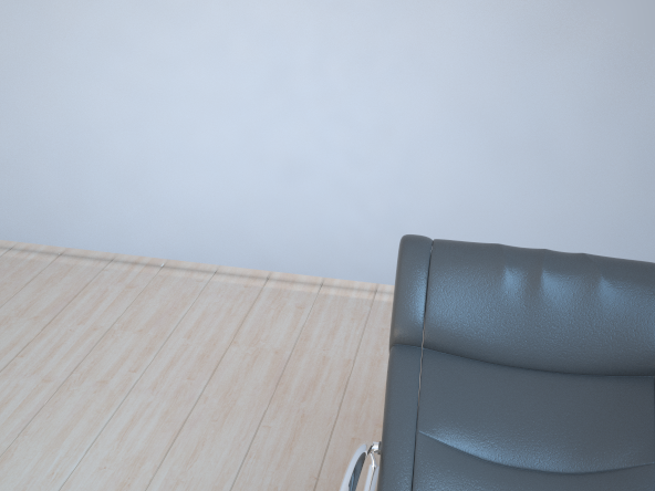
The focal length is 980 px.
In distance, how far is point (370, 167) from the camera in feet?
13.9

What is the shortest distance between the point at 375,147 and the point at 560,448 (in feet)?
7.07

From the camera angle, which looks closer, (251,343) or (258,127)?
(251,343)

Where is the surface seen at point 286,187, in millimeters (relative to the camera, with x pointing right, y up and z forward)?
(-183, 258, 4343)

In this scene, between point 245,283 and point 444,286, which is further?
point 245,283

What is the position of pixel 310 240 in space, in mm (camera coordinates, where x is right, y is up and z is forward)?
(-76, 24, 4417)

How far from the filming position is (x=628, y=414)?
7.51ft

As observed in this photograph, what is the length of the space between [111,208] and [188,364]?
1.09 meters

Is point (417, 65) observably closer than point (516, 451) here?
No

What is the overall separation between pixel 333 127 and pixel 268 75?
36 cm

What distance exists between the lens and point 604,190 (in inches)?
161

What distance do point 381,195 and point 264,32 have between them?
86 centimetres

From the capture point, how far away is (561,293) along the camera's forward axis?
94.2 inches

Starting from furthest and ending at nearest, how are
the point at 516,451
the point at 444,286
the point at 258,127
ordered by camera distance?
1. the point at 258,127
2. the point at 444,286
3. the point at 516,451

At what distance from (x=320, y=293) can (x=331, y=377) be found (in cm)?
74

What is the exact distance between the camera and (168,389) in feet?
11.8

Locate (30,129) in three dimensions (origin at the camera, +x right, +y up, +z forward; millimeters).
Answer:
(-1345, 525, 4456)

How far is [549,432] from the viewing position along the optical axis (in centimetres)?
229

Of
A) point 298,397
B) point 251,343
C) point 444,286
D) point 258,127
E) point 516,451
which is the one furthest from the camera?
point 258,127

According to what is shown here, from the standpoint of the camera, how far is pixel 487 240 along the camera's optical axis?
4267 mm

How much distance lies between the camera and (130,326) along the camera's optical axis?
159 inches

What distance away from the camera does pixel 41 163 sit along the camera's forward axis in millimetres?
4510

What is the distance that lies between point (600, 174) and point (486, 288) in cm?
187
